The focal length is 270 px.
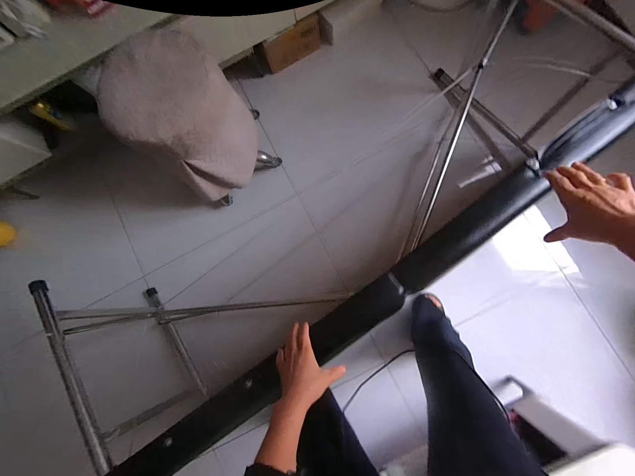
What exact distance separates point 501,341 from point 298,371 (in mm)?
984

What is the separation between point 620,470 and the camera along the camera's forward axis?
0.601 meters

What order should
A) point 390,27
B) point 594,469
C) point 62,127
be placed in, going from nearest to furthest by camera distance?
point 594,469 < point 62,127 < point 390,27

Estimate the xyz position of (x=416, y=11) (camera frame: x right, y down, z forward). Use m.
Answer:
(0.460, -1.057, 1.256)

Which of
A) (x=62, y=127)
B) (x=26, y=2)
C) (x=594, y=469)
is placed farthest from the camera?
(x=62, y=127)

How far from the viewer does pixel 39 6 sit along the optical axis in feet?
2.848

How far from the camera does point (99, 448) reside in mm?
645

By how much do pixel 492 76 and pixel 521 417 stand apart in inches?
59.28

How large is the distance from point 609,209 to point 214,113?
864 millimetres

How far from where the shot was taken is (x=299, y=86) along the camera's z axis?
4.370 feet

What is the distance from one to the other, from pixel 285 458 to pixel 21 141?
144.2 cm

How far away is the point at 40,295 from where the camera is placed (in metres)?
0.770

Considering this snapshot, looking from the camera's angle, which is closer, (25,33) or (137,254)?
(25,33)

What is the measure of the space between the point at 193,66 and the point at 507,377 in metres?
1.474

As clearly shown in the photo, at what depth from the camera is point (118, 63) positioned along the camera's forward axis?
73.2cm

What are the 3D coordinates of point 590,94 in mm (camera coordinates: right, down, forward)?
(796, -420, 784)

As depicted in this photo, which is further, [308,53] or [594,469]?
[308,53]

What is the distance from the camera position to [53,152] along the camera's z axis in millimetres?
1153

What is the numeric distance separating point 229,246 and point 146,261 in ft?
1.312

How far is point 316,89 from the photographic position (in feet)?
4.479

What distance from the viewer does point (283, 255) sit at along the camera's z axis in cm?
124.6

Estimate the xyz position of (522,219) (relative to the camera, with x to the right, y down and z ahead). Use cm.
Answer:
(86.9, -7.8, 113.8)

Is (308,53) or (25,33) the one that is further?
(308,53)
